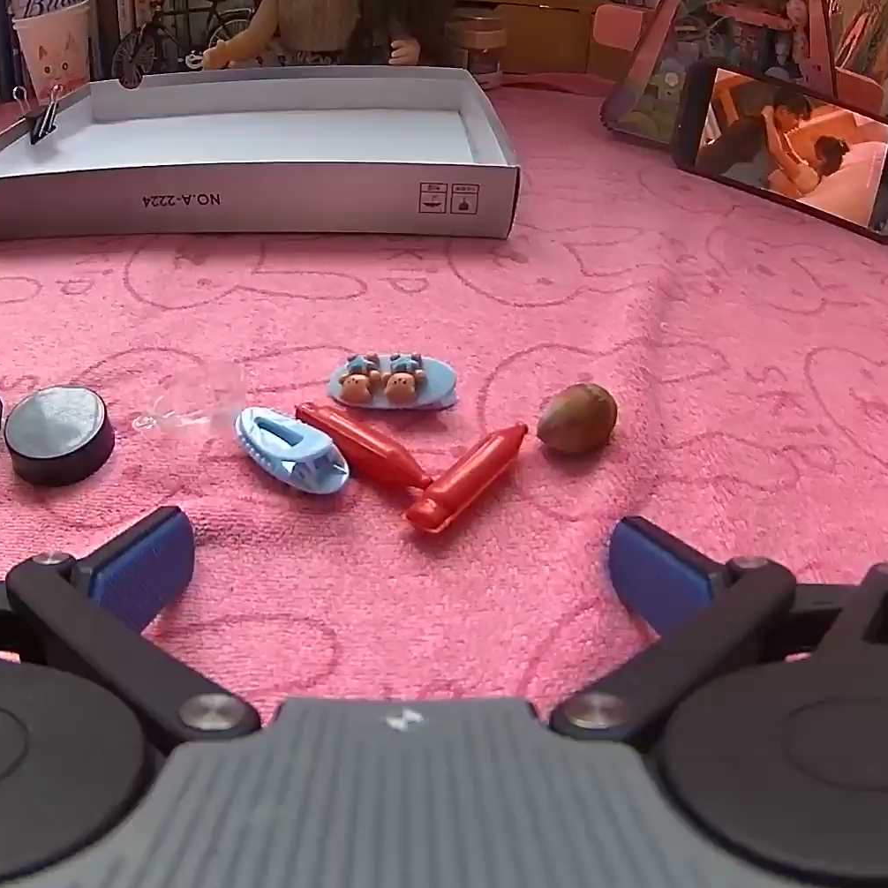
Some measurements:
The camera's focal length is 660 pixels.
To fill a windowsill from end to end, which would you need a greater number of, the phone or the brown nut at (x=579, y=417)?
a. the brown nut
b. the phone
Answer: a. the brown nut
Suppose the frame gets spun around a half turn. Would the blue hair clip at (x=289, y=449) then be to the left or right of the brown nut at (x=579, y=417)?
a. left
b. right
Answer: b. right
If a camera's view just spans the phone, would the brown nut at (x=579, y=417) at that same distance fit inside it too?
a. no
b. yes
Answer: b. yes
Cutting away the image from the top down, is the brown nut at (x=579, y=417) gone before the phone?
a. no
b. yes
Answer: a. no
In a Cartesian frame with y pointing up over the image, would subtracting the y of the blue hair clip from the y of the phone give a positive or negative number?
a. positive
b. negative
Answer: a. positive
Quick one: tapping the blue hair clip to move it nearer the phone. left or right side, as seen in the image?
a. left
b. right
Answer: a. left
